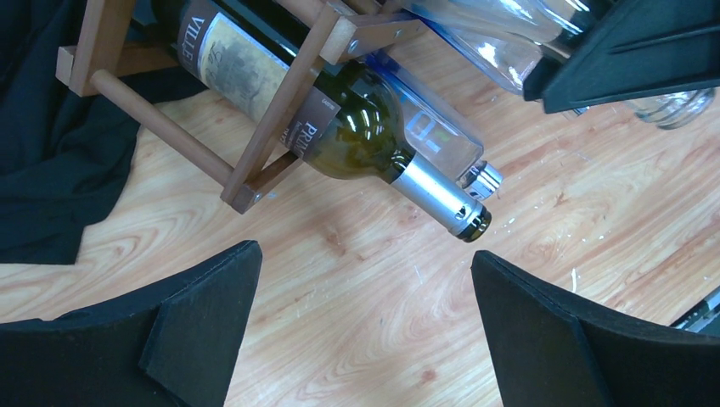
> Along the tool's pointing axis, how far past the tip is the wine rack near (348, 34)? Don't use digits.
Eight centimetres.
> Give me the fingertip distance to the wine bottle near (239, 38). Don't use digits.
Fourteen centimetres.
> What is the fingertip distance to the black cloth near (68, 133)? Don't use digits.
Thirty-one centimetres.
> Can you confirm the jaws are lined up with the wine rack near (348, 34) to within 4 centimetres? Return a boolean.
False
